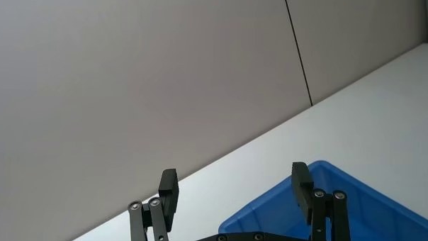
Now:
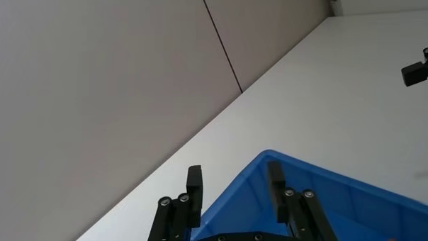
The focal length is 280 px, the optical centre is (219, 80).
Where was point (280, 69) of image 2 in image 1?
[357, 90]
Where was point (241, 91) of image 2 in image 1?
[312, 104]
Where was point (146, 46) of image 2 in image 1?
[229, 48]
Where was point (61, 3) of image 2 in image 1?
[168, 5]
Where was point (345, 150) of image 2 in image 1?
[406, 181]
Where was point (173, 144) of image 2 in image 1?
[238, 140]
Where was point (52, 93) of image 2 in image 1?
[150, 76]
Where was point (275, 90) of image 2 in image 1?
[346, 109]
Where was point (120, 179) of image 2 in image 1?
[189, 159]
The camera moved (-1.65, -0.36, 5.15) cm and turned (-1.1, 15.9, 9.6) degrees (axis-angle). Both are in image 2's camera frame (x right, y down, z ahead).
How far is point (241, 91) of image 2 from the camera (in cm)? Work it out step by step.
Same point in image 1: (312, 104)
Lens distortion: small
With the camera's turn undone = (312, 104) rotated by (1.1, -15.9, -9.6) degrees = (233, 89)
Shift in x = 233 - 241 = -8 px, too small to triangulate
Depth ≈ 69.3 cm
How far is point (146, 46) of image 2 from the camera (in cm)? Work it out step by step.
Same point in image 1: (229, 48)
Lens distortion: small
With the camera's turn undone = (229, 48) rotated by (1.1, -15.9, -9.6) degrees = (144, 47)
Shift in x = 144 - 146 = -2 px, too small to triangulate
Depth ≈ 51.9 cm
